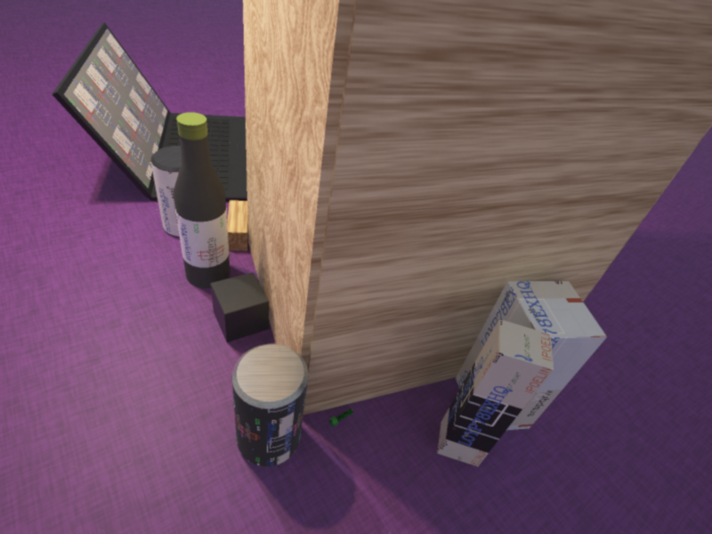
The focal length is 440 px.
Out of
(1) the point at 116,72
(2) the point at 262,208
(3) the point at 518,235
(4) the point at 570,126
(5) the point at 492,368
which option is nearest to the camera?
(4) the point at 570,126

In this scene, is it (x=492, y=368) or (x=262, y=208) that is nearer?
(x=492, y=368)

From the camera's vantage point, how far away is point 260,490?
430 mm

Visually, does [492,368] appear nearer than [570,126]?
No

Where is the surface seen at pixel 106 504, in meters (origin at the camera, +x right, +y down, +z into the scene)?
(-0.227, 0.215, 0.403)

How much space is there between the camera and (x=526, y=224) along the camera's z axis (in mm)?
392

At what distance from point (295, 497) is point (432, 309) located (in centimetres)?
22.7

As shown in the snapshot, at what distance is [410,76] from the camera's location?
25.7 centimetres

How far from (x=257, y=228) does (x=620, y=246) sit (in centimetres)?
42.6

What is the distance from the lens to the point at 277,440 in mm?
410

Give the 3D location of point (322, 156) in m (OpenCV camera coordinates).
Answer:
(-0.021, -0.069, 0.278)

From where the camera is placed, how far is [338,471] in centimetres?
45.5

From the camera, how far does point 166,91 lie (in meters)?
1.031

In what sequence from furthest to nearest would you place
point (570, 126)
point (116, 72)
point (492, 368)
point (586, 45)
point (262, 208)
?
point (116, 72) > point (262, 208) > point (492, 368) > point (570, 126) > point (586, 45)

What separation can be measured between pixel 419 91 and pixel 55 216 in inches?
25.03

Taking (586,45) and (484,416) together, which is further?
(484,416)

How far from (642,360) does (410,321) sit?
0.410 metres

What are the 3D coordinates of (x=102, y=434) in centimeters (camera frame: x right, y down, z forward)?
(-25.5, 16.9, 44.7)

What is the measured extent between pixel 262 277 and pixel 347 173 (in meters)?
0.339

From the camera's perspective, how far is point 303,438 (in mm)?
475

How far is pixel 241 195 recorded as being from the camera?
2.484 feet

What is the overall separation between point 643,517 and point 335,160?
493mm

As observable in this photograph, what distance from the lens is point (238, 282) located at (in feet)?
1.808
